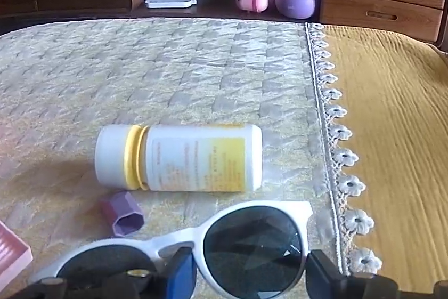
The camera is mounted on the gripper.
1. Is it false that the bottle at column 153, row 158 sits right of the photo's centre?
yes
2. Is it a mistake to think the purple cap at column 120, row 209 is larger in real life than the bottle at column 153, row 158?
yes
